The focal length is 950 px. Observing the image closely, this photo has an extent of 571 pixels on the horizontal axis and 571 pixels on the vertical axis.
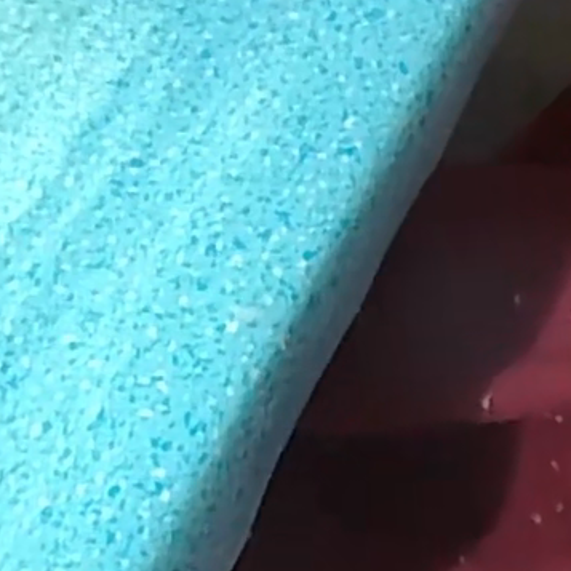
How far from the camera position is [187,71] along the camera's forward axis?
0.758 feet

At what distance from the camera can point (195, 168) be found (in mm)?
224

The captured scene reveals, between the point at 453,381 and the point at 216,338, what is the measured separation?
0.475 ft

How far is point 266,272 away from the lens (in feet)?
0.71

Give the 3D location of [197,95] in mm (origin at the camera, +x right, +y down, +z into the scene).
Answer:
(-22, -47, 230)

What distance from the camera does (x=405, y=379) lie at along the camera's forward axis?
1.110 ft

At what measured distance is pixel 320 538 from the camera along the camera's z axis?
320mm

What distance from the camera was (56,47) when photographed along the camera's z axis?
231mm

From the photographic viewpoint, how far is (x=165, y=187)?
0.22 metres

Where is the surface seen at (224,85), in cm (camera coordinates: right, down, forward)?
(-1.5, -5.0, 23.1)

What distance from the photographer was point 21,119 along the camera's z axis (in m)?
0.23

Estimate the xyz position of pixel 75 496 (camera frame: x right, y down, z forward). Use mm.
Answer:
(-44, 44, 201)

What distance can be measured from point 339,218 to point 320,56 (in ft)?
0.14

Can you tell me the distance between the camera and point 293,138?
0.23m

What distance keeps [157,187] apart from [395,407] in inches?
5.63

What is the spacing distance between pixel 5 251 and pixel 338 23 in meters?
0.10

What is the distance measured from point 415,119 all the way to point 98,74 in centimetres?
8.0
